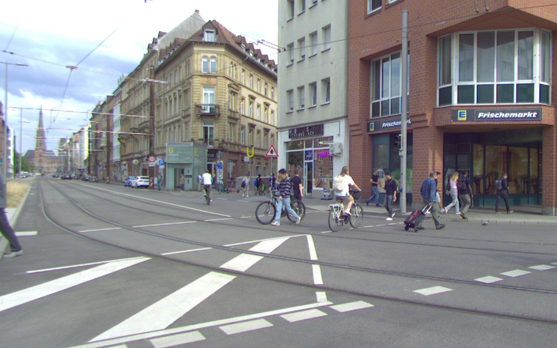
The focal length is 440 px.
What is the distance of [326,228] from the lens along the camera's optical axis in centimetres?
1273

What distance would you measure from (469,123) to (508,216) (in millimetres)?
4373

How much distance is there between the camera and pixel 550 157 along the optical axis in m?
17.2

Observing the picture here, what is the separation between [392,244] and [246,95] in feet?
158

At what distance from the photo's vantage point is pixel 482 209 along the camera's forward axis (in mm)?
18243

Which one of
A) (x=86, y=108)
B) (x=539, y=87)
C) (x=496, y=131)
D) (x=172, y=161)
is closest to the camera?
(x=539, y=87)

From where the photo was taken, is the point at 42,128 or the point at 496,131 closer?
the point at 496,131

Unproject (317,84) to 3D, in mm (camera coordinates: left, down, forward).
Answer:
(-2359, -5106, 26266)

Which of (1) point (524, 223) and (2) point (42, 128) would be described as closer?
(1) point (524, 223)

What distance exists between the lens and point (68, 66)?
17096mm

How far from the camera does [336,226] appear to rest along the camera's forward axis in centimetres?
1301

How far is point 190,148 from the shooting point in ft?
142

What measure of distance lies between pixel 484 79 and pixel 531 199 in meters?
8.65

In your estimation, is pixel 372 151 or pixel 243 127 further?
pixel 243 127

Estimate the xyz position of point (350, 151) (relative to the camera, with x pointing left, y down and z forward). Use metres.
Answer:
(-3.93, -1.20, 23.97)

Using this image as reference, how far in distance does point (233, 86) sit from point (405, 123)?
35558 mm

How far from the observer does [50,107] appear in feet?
152

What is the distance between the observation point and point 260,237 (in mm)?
10793

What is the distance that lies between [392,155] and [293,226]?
43.6 feet

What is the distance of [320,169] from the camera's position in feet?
99.7

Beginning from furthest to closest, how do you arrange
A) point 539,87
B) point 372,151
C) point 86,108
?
point 86,108 > point 372,151 > point 539,87

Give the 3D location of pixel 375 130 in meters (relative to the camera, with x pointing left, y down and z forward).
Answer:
(-4.96, -2.14, 22.24)

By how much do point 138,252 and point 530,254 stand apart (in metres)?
7.52
